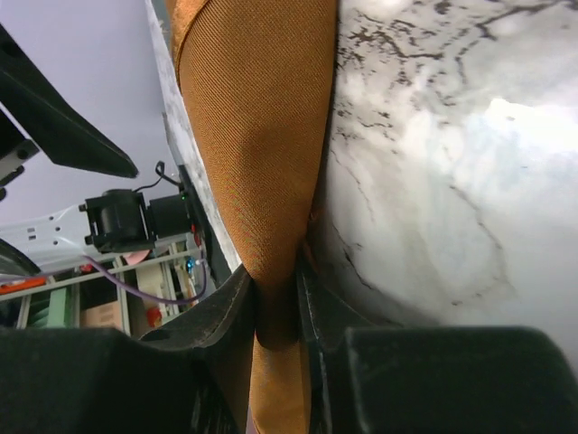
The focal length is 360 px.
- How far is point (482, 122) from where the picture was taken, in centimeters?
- It's 6.5 cm away.
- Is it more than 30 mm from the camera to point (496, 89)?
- yes
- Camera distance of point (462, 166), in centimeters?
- I'd say 7.1 cm.
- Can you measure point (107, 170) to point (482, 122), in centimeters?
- About 18.4 cm, straight-line.
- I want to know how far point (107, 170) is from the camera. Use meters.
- It's roughly 0.190 m from the lens.
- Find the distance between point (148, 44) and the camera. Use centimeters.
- Roughly 65.1 cm.
